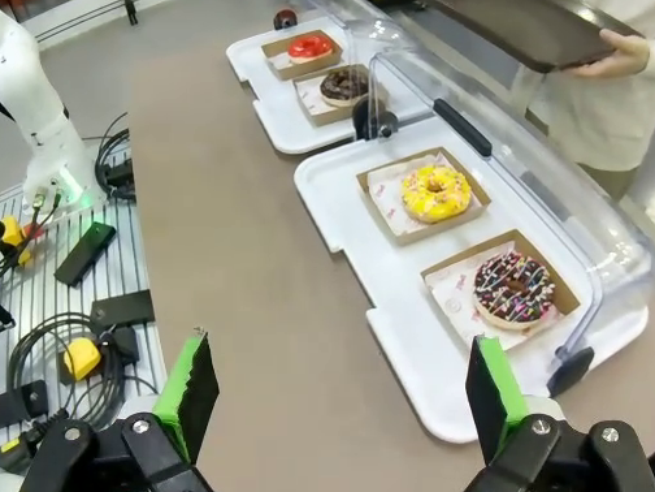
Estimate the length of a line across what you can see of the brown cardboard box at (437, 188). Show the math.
Real size ~ 14.9 cm
Edges: (374, 213), (472, 176)
Size in the image = sqrt((472 - 374)**2 + (213 - 176)**2) = 105 px
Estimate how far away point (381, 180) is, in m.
0.676
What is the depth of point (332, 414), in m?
0.473
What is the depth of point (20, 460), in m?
0.556
